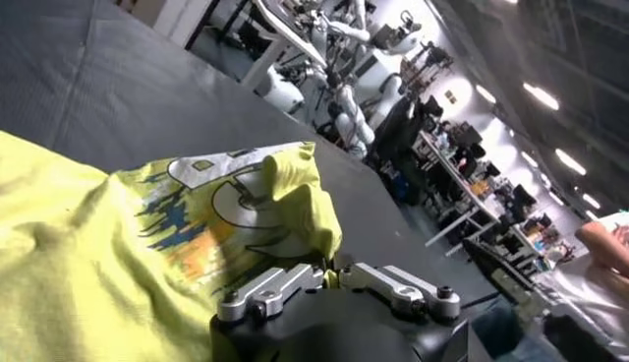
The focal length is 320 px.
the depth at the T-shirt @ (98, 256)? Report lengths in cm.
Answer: 19.9 centimeters.
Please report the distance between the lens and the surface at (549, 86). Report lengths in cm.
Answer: 532.3 centimeters.
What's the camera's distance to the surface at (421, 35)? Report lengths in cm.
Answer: It's 191.5 centimeters away.
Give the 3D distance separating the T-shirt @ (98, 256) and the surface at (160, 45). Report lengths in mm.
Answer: 366 millimeters
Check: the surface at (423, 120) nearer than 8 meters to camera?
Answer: Yes.
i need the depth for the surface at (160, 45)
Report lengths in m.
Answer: It's 0.460 meters away.
